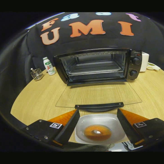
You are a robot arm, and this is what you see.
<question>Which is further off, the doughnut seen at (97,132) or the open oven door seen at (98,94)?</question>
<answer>The open oven door, it's more distant.</answer>
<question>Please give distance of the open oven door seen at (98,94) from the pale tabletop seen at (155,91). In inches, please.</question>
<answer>roughly 10.9 inches</answer>
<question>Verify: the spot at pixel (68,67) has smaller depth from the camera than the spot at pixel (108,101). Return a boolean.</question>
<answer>False</answer>
